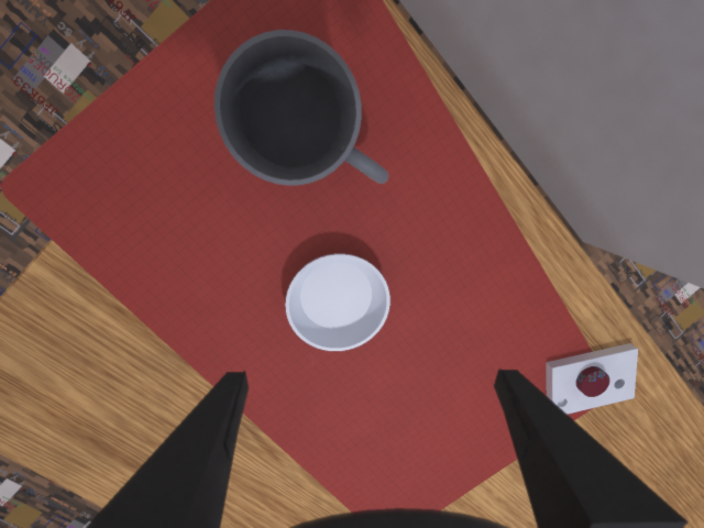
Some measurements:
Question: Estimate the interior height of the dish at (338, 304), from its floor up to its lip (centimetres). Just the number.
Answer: 2

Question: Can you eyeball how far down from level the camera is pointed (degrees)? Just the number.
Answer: 70

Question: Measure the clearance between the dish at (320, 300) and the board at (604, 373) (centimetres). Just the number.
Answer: 19

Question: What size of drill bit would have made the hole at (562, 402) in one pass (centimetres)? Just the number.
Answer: 1

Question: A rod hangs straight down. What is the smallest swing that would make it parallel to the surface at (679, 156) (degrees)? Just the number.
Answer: 0

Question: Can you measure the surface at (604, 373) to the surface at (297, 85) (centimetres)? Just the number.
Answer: 39

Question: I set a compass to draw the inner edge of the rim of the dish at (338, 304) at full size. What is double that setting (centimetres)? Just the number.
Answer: 8

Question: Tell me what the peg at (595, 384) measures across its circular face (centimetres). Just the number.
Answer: 3

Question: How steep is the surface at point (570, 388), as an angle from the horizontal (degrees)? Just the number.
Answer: 1

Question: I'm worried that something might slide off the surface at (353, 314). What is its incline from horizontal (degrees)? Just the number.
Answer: 0

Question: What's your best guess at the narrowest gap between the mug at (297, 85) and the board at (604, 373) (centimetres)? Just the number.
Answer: 27

